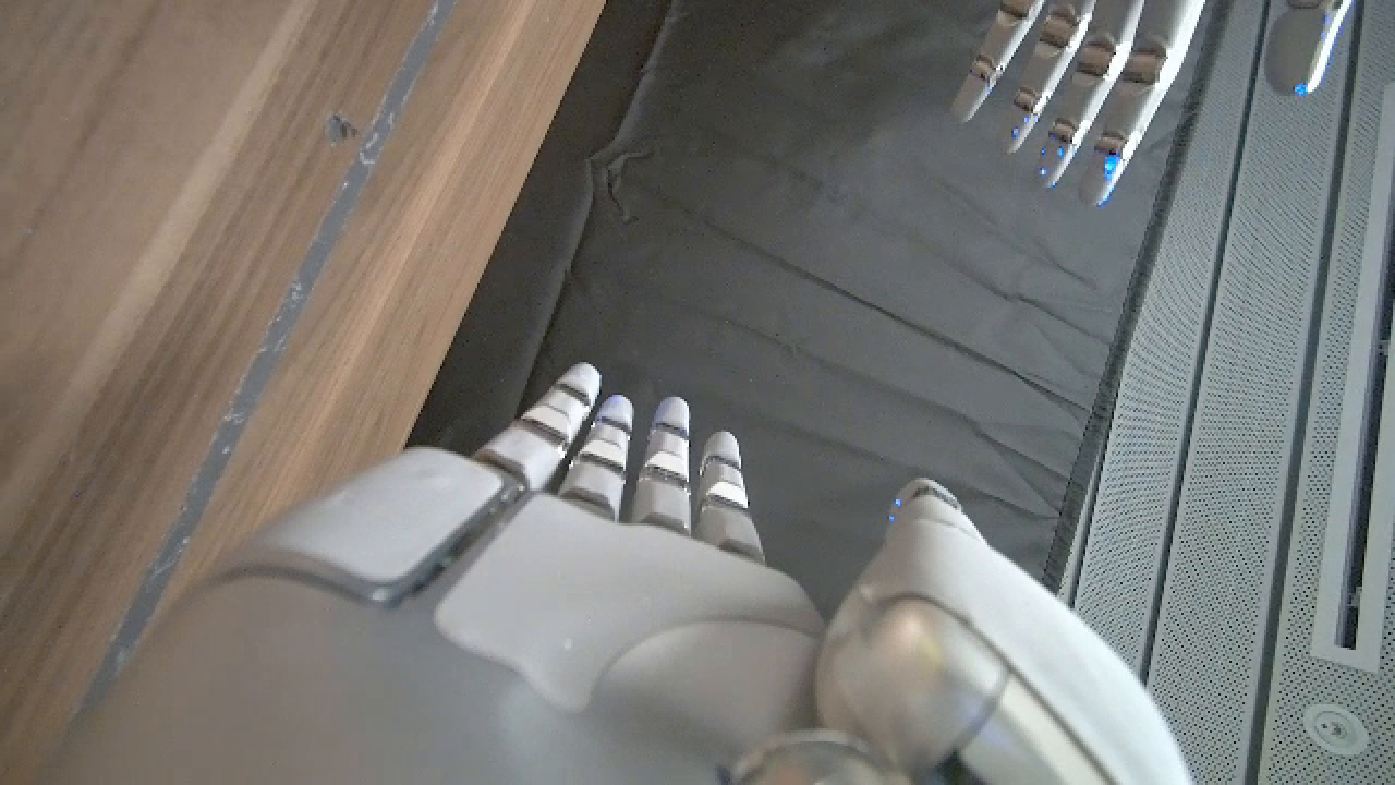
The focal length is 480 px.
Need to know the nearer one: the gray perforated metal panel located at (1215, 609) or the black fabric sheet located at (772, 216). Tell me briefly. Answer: The black fabric sheet, I think.
